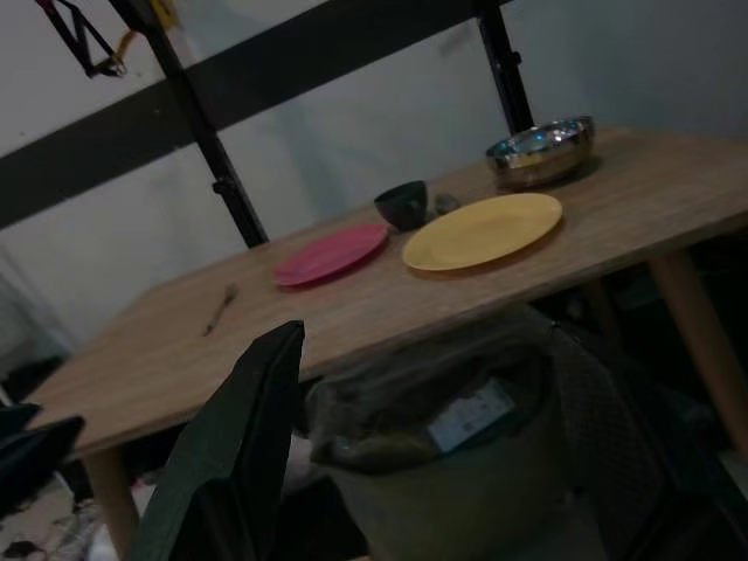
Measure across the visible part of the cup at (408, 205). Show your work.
True size ≈ 7.3 cm
Endpoints: (381, 215), (426, 200)
Size in the image = √((426 - 381)² + (215 - 200)²) = 47 px
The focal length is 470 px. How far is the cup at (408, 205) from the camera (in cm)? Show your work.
Distance = focal length × true size / size in the image = 470 × 7.3 / 47 = 73.0 cm
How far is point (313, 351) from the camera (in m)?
0.510
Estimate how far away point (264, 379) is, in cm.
8.2
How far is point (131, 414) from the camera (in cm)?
55.7
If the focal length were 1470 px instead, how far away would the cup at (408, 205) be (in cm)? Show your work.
Distance = focal length × true size / size in the image = 1470 × 7.3 / 47 = 228.3 cm
